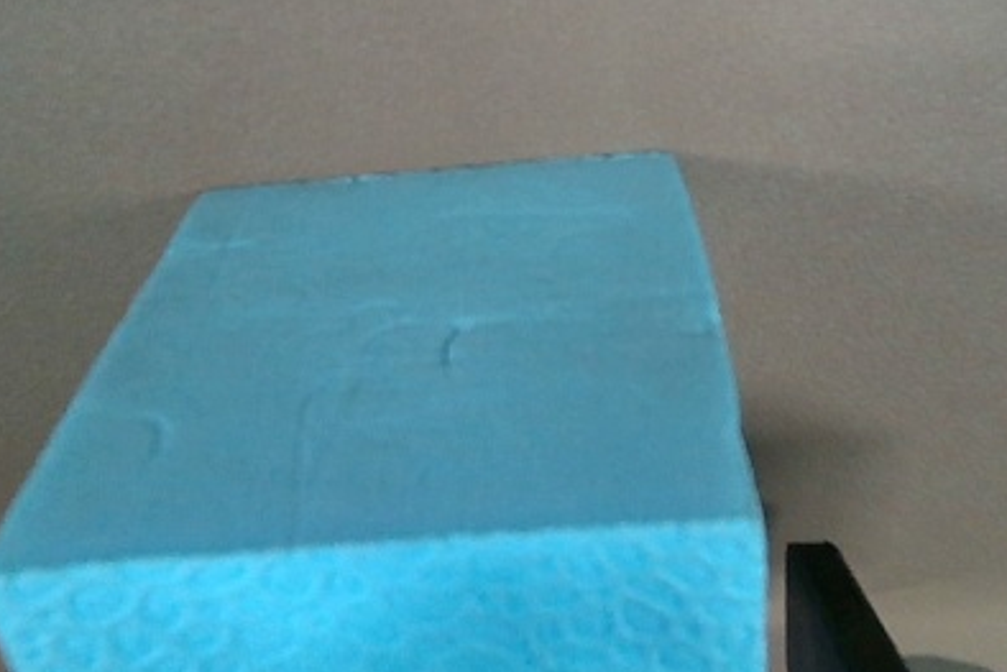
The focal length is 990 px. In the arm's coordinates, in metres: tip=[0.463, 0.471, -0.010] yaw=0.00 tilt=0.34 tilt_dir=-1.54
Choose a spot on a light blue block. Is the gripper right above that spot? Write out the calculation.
Light blue block: at (389, 499)
Going straight down, the gripper lands at: (498, 558)
Offset right in the picture ~ -0.003 m
Offset up in the picture ~ 0.074 m
Picture right, in the arm's axes = (cos(yaw), sin(yaw)) = (cos(0.00), sin(0.00)) = (1.000, 0.000)
Picture up, in the arm's axes = (-sin(yaw), cos(yaw)) = (0.000, 1.000)
Move = offset right * picture right + offset up * picture up = -0.003 * (1.000, 0.000) + 0.074 * (0.000, 1.000) = (-0.003, 0.074) m
Target = tip + move = (0.463, 0.471) + (-0.003, 0.074) = (0.460, 0.545) m
Length of the move = sqrt((-0.003)**2 + 0.074**2) = 0.074 m
Lined up (within 0.02 m)? 0.074 >= 0.02, so no
